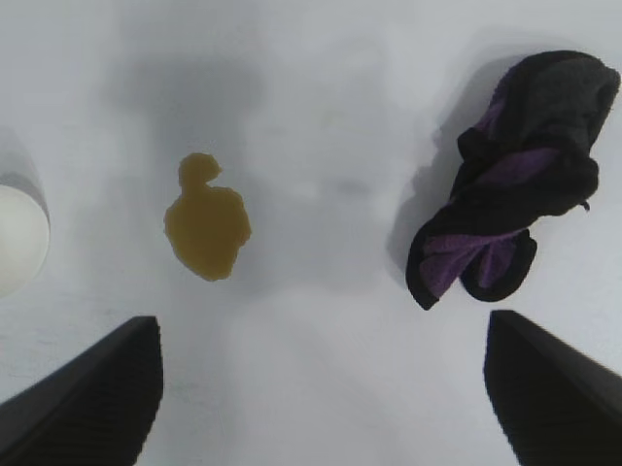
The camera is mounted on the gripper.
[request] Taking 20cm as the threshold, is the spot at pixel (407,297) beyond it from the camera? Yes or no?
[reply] yes
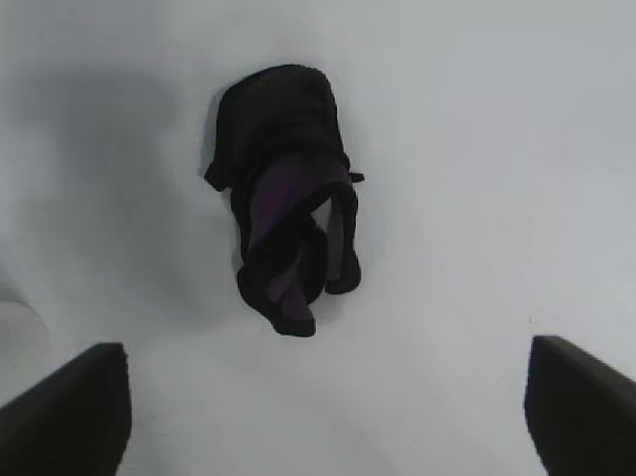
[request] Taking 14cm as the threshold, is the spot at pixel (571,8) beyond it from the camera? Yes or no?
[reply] yes
